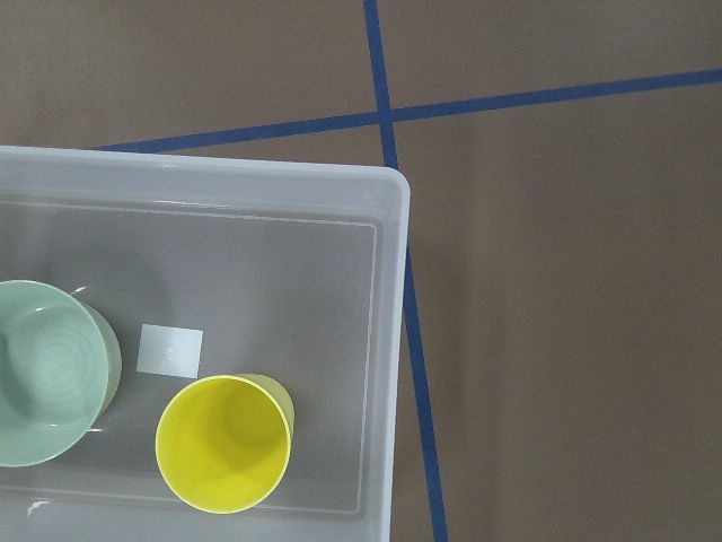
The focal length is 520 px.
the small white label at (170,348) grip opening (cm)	4.6
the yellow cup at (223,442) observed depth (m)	0.365
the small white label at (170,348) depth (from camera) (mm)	387
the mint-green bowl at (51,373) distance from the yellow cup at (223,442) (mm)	140
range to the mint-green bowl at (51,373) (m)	0.384
